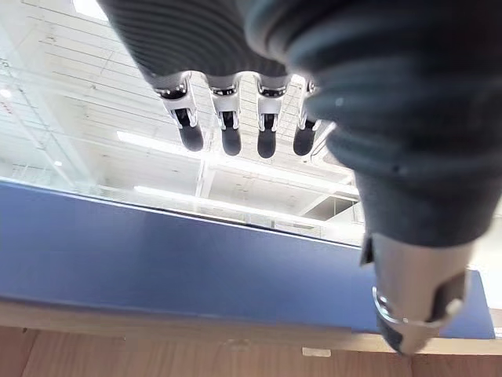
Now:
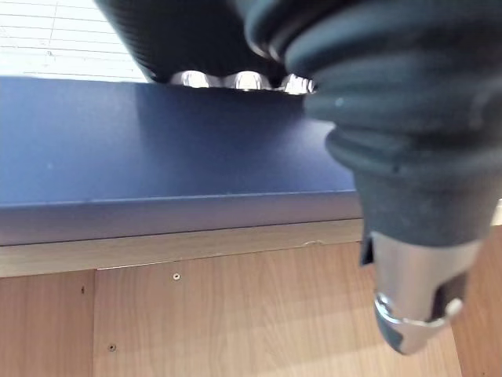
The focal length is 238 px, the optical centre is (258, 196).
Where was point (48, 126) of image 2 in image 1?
out of view
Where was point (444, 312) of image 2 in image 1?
on the gripper
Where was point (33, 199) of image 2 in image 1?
out of view
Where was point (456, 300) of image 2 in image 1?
on the gripper
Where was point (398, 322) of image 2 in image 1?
on the gripper
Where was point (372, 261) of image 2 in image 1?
on the gripper
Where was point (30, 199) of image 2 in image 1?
out of view
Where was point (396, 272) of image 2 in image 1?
on the gripper
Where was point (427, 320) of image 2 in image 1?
on the gripper
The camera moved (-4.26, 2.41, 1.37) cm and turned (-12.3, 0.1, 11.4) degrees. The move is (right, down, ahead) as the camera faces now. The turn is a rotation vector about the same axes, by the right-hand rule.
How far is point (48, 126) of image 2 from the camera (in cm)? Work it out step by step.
Same point in image 1: out of view, so can't triangulate
Depth ≈ 7.5 cm
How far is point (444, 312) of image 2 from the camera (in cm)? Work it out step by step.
Same point in image 1: it moves with the camera, so can't triangulate
Depth ≈ 6.3 cm
